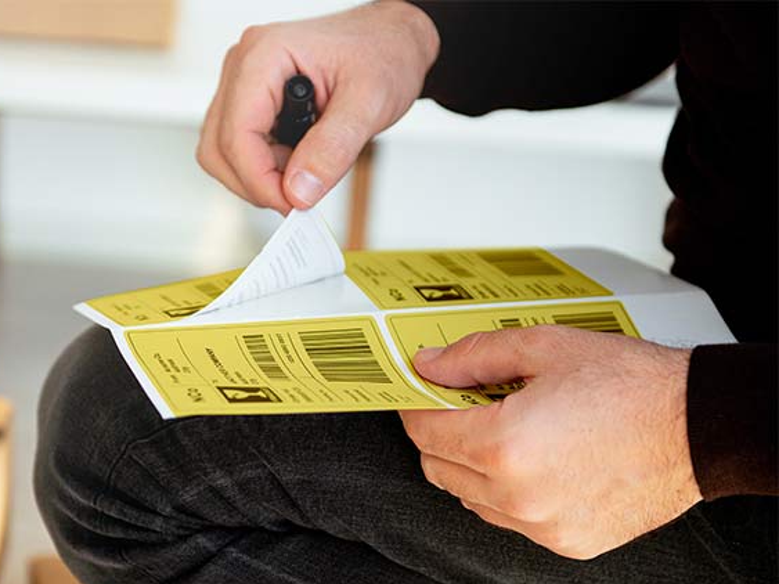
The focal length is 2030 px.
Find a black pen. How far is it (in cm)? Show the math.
Pixel: (295, 111)
Edges: (287, 144), (305, 75)
Span in the image = sqrt((305 - 287)^2 + (144 - 75)^2) = 71 px
True span ≈ 4.0 cm
Depth = focal length * true span / span in the image = 2030 * 4.0 / 71 = 114.4 cm
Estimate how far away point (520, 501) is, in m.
0.978
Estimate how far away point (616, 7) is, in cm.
125.1
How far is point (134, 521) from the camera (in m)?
1.112
